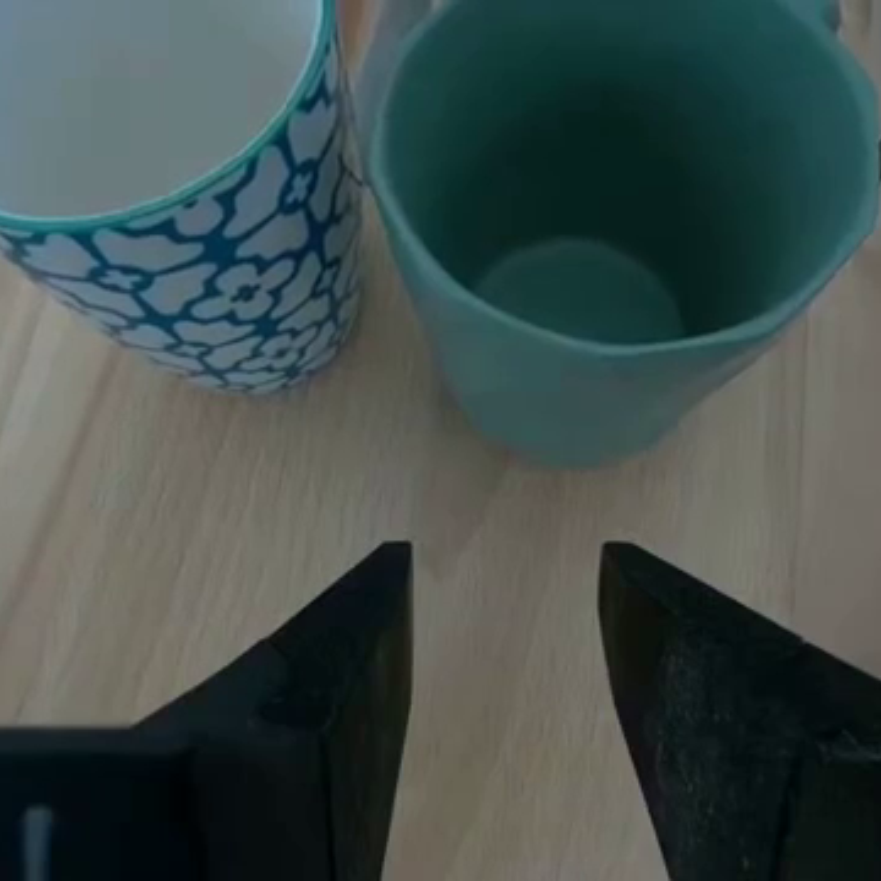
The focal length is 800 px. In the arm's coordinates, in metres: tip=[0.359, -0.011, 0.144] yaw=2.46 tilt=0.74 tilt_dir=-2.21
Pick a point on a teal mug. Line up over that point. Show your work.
Teal mug: at (622, 221)
Going straight down, the gripper lands at: (502, 687)
Offset right in the image ≈ 0.038 m
Offset up in the image ≈ 0.122 m
Image right, in the arm's axes = (cos(yaw), sin(yaw)) = (cos(2.46), sin(2.46)) = (-0.777, 0.630)
Image up, in the arm's axes = (-sin(yaw), cos(yaw)) = (-0.630, -0.777)
Move = offset right · image right + offset up · image up = 0.038 · (-0.777, 0.630) + 0.122 · (-0.630, -0.777) = (-0.106, -0.071) m
Target = tip + move = (0.359, -0.011) + (-0.106, -0.071) = (0.253, -0.082) m
Distance to move = √((-0.106)² + (-0.071)²) = 0.128 m
Lined up already (within 0.02 m)? 0.128 ≥ 0.02, so no
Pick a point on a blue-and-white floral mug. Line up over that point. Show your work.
Blue-and-white floral mug: at (113, 150)
Going straight down, the gripper lands at: (502, 687)
Offset right in the image ≈ -0.071 m
Offset up in the image ≈ 0.081 m
Image right, in the arm's axes = (cos(yaw), sin(yaw)) = (cos(2.46), sin(2.46)) = (-0.777, 0.630)
Image up, in the arm's axes = (-sin(yaw), cos(yaw)) = (-0.630, -0.777)
Move = offset right · image right + offset up · image up = -0.071 · (-0.777, 0.630) + 0.081 · (-0.630, -0.777) = (0.004, -0.108) m
Target = tip + move = (0.359, -0.011) + (0.004, -0.108) = (0.363, -0.119) m
Distance to move = √(0.004² + (-0.108)²) = 0.108 m
Lined up already (within 0.02 m)? 0.108 ≥ 0.02, so no
